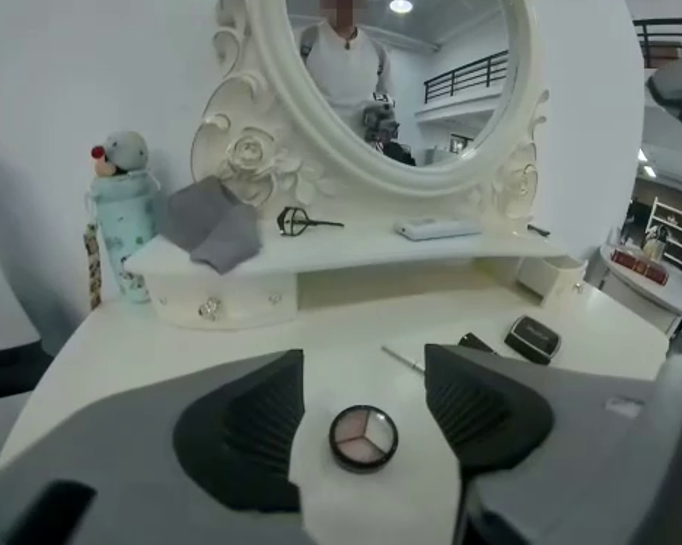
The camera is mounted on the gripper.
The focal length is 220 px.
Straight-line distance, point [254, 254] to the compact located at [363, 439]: 18.9 cm.
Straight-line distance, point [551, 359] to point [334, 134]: 39.6 cm.
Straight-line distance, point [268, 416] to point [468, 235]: 36.5 cm.
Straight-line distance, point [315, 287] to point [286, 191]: 14.8 cm.
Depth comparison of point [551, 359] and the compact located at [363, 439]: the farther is point [551, 359].
